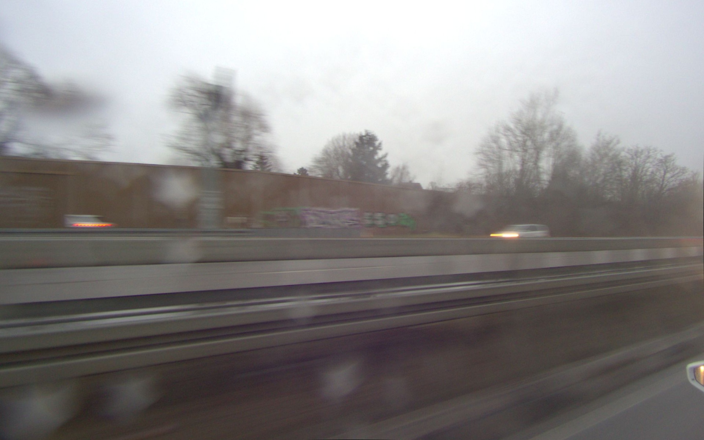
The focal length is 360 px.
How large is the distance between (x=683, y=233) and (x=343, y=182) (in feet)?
87.3

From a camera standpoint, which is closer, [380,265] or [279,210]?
[380,265]

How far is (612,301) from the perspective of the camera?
21.0ft

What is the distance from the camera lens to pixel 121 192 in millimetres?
25568

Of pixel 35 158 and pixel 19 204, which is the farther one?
pixel 35 158

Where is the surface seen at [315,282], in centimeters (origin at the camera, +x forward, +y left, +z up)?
(389, 43, -62)

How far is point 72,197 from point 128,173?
11.5m

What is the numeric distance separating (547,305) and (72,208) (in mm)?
17830

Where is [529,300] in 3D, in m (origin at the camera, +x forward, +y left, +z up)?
(4.46, -2.16, -0.92)

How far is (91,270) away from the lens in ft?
7.81

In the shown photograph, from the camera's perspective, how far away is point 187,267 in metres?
2.69

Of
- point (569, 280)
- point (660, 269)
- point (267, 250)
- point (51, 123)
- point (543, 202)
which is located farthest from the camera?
point (543, 202)

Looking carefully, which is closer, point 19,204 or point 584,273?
point 584,273

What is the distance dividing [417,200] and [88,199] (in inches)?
1123

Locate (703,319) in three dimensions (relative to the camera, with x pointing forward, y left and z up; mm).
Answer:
(5541, -5351, -1423)

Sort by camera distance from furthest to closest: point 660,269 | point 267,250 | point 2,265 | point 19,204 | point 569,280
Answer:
point 19,204 > point 660,269 > point 569,280 > point 267,250 > point 2,265

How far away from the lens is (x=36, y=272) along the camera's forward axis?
7.40 feet

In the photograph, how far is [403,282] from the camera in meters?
4.45

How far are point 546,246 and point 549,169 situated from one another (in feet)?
135

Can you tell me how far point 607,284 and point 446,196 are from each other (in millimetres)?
34952

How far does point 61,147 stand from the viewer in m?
28.7

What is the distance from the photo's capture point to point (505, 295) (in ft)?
14.0

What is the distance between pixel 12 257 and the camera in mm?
2231
